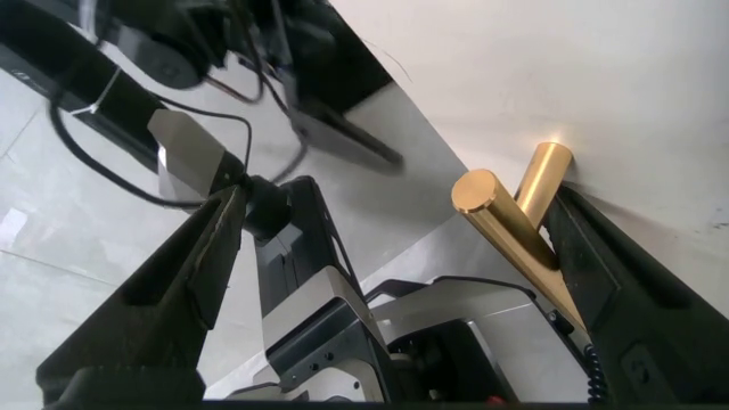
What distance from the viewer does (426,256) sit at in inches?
39.50

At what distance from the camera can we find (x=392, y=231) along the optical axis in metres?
1.015

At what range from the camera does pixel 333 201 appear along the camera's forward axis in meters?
0.920

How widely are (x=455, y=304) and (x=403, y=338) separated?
0.143m

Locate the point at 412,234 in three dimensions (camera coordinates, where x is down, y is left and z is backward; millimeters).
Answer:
(82, -135, -1030)

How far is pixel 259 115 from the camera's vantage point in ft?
2.433

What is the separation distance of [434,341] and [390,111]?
46.4cm

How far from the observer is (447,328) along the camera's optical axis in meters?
0.755

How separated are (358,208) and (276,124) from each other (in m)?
0.302

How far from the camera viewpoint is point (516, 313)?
760 mm

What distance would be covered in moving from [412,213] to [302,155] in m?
0.329

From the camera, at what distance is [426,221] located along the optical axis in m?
1.002

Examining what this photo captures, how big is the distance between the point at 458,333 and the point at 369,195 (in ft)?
1.213

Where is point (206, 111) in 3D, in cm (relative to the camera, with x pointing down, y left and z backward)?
(-18.4, 31.0, -74.0)

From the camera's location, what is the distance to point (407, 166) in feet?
2.811

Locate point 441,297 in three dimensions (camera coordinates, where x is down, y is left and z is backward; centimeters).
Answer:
(20.6, -17.1, -82.1)

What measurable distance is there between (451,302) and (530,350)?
17.4 cm

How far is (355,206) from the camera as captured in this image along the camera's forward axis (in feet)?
3.075
